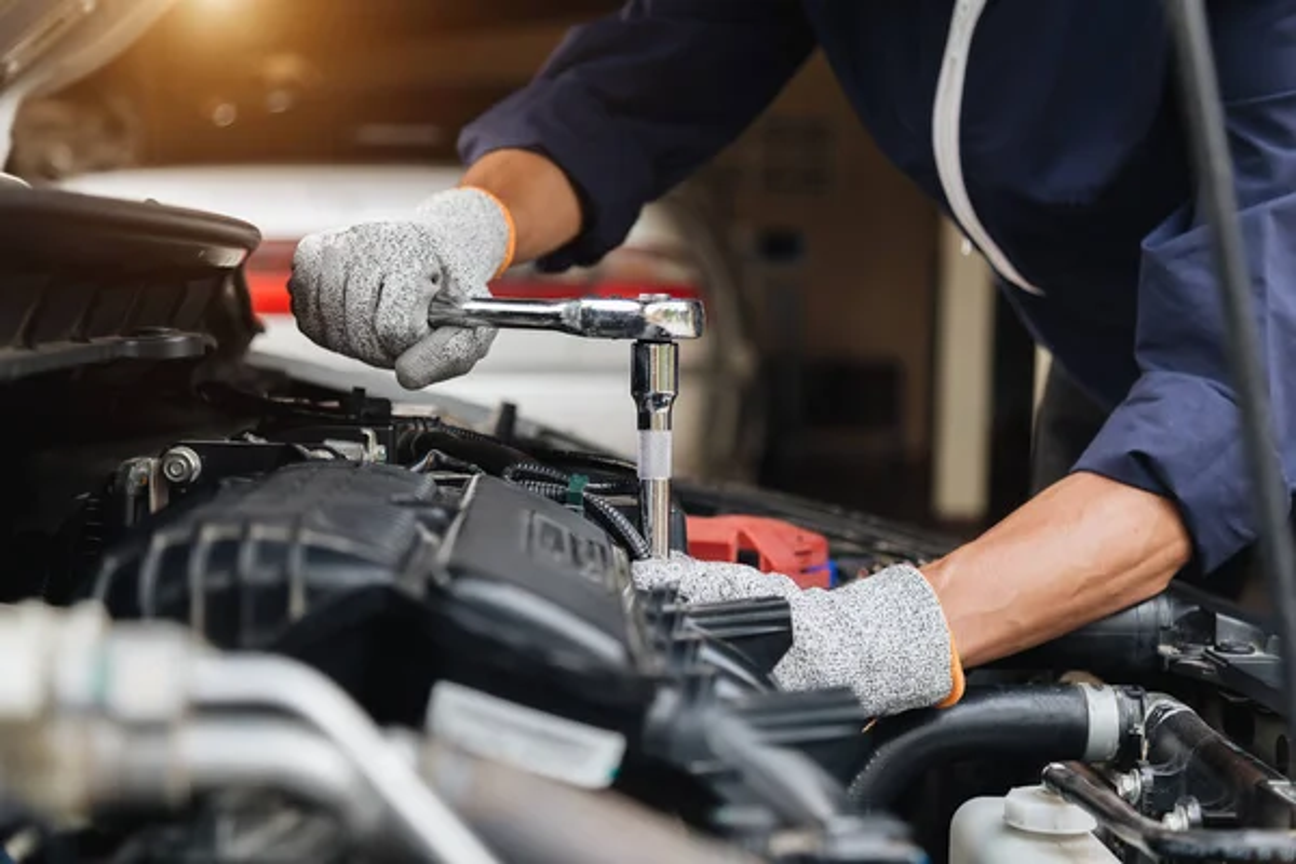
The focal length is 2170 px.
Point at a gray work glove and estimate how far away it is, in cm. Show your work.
Location: (839, 629)
Opposite edges: (636, 564), (960, 672)
Size in the image = sqrt((960 - 636)**2 + (672 - 564)**2) = 342 px
Physical size ~ 21.5 cm
Depth = focal length * physical size / size in the image = 2170 * 21.5 / 342 = 136.4 cm
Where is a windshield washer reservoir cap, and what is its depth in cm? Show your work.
Location: (1044, 813)
Opposite edges: (1005, 802), (1096, 826)
Size in the image = sqrt((1096 - 1005)**2 + (826 - 802)**2) = 94 px
Physical size ~ 5.8 cm
Depth = focal length * physical size / size in the image = 2170 * 5.8 / 94 = 133.9 cm
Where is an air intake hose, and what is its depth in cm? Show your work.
Location: (999, 733)
Opposite edges: (856, 776), (1141, 700)
Size in the image = sqrt((1141 - 856)**2 + (776 - 700)**2) = 295 px
Physical size ~ 19.3 cm
Depth = focal length * physical size / size in the image = 2170 * 19.3 / 295 = 142.0 cm
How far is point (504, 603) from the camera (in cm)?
108.4
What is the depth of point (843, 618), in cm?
135.7
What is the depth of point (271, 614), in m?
1.075
